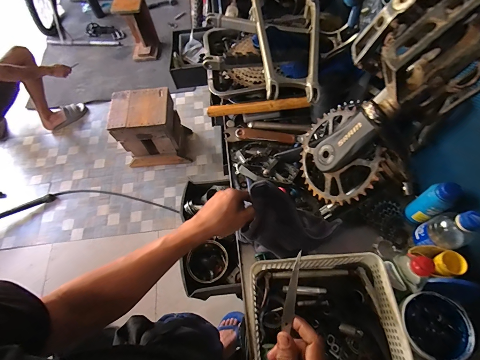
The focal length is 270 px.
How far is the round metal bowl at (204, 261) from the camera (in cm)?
66.8
